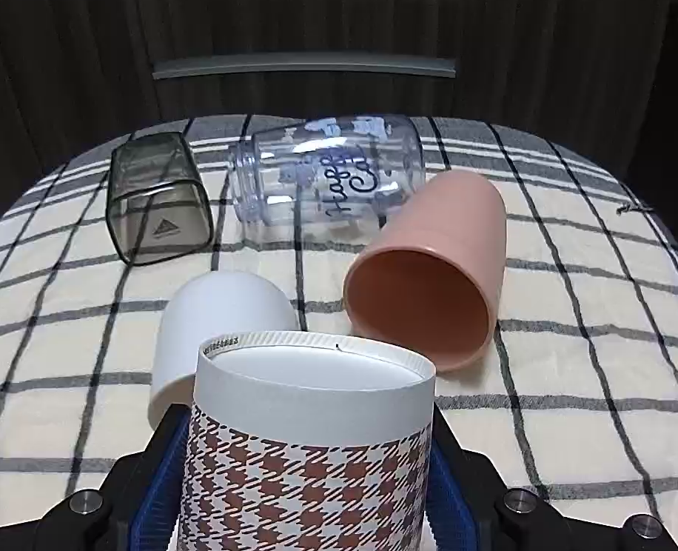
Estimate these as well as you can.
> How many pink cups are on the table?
There is one pink cup on the table.
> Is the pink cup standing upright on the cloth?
No, it's lying on its side.
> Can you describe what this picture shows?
A gripper holds a patterned paper cup above a table with a checked cloth, where a pink cup, a white cup, a clear jar with writing on it and a dark see-through cup are lying.
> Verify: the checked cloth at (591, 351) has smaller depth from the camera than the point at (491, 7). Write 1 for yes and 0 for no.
1
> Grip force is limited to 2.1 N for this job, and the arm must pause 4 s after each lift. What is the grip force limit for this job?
2.1 N
